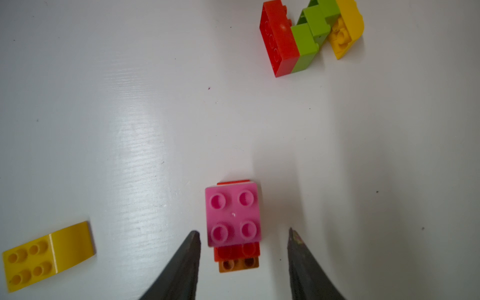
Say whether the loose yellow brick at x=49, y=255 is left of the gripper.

Yes.

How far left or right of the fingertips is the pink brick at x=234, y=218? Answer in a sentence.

Lining my fingers up with the pink brick at x=234, y=218 takes a sideways move of 0.6 centimeters left.

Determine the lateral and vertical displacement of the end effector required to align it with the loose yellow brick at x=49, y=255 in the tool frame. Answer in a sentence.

In the gripper frame, pointing the fingers straight at the loose yellow brick at x=49, y=255 calls for a shift of 16.1 centimeters left and 5.0 centimeters down.

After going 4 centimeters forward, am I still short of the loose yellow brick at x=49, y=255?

No.

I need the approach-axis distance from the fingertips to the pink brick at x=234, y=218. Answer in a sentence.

Moving straight along its axis, the tool tip reaches the level of the pink brick at x=234, y=218 after 2.1 centimeters.

